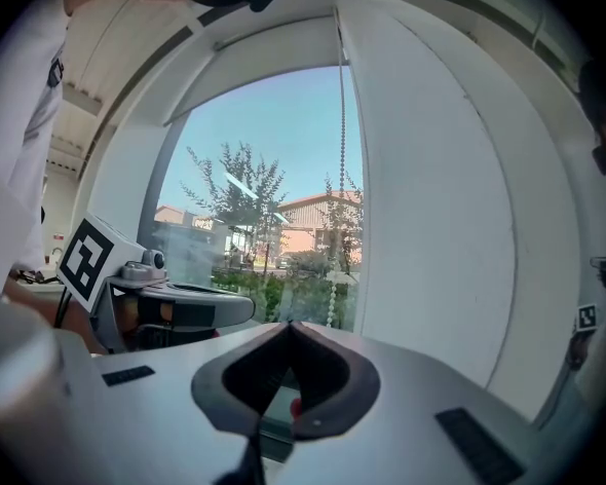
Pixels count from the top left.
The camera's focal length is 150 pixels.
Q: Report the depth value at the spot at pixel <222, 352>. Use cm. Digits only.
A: 6.0
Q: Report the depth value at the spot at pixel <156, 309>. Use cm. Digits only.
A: 8.9
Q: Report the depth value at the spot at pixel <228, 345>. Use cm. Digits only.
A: 6.6
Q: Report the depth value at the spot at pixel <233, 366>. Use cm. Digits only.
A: 5.4
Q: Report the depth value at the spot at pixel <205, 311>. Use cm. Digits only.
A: 10.9
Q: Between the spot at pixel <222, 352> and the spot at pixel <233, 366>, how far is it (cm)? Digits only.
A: 1.0
